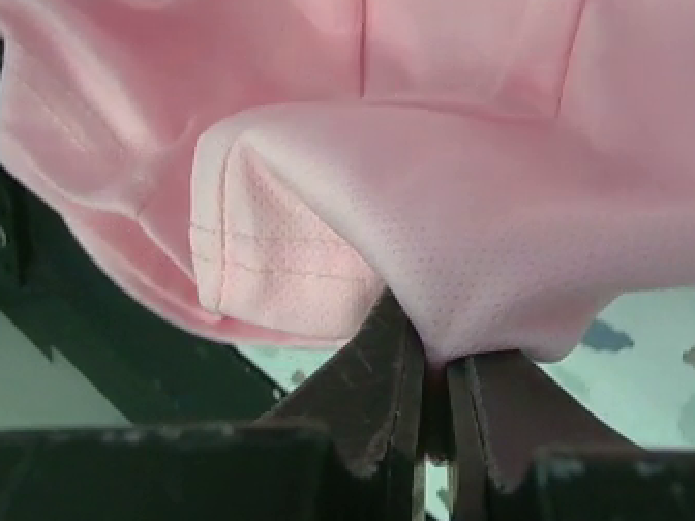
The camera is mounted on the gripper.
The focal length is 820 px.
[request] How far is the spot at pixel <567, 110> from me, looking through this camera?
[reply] From where the picture was taken, the spot at pixel <567, 110> is about 188 mm away.
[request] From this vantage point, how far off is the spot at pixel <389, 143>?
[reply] The range from the camera to the spot at pixel <389, 143> is 149 mm.
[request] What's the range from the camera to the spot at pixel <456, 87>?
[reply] From the lens, the spot at pixel <456, 87> is about 209 mm away.
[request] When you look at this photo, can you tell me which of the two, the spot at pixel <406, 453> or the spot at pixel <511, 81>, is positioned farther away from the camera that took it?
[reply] Comparing how far the spot at pixel <406, 453> and the spot at pixel <511, 81> are from the camera, the farther is the spot at pixel <511, 81>.
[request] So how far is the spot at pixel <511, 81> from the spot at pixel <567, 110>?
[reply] The vector from the spot at pixel <511, 81> to the spot at pixel <567, 110> has a length of 17 mm.
